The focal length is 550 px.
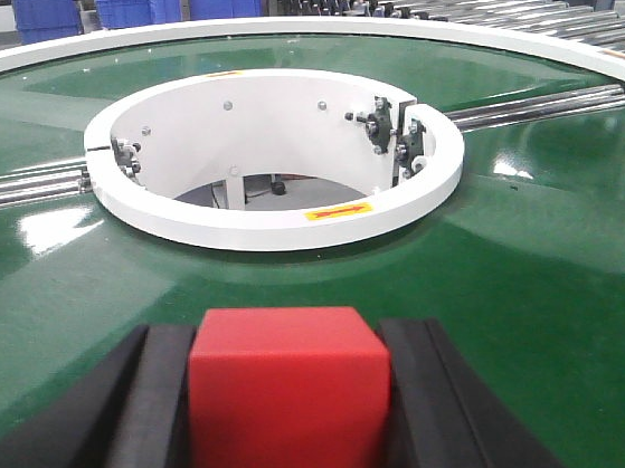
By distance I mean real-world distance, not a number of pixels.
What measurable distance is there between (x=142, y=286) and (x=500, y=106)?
770 millimetres

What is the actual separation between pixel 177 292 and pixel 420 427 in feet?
1.724

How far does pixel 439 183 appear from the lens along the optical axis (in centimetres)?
71.3

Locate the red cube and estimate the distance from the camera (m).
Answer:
(290, 401), 0.100 m

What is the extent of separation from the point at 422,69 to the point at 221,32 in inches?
24.86

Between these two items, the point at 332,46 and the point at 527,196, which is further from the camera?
the point at 332,46

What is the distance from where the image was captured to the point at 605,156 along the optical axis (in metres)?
0.864

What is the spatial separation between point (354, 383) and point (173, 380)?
0.032 meters

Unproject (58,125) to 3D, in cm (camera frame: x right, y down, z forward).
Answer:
(-47.6, -20.4, 101.4)

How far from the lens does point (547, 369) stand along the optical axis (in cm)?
49.8

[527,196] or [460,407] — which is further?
[527,196]

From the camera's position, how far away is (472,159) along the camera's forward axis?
2.842 feet

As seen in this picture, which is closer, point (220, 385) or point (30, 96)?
point (220, 385)

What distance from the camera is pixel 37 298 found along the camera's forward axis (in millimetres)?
577

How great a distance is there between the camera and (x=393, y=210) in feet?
2.175

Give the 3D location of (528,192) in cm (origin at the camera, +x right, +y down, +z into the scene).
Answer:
(29.4, -5.7, 77.1)

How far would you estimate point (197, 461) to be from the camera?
0.338 ft

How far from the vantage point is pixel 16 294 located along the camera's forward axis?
0.585 m
